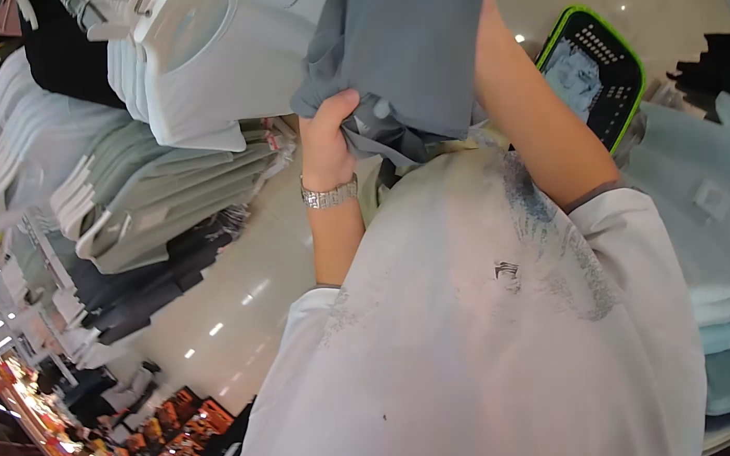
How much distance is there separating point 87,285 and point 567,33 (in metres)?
1.89

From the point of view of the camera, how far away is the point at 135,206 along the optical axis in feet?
1.87

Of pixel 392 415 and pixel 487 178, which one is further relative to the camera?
pixel 487 178

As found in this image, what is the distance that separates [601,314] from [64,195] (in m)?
0.87

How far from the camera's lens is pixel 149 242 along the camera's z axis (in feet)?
2.49

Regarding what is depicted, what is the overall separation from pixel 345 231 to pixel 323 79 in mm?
178

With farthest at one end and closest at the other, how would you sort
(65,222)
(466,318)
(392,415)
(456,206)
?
(65,222) > (456,206) > (466,318) > (392,415)

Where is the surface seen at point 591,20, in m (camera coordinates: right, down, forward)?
(0.778, -0.640, 0.673)

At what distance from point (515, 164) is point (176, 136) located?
0.50 m

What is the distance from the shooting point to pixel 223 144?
609 mm

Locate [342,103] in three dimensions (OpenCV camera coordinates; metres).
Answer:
(-0.016, -0.100, 0.245)

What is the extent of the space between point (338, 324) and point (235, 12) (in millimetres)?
422

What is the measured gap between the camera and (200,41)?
352 millimetres

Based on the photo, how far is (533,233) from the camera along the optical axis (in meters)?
0.27

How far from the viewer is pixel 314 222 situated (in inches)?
14.24

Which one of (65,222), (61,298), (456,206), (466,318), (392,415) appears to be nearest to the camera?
(392,415)

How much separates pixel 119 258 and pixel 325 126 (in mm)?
765

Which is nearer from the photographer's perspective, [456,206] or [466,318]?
[466,318]

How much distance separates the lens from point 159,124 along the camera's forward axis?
409mm

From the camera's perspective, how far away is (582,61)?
866 mm

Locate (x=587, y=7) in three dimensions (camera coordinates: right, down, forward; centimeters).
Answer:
(74.7, -66.1, 63.5)

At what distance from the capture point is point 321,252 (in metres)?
0.38

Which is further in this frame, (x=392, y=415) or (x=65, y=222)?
(x=65, y=222)
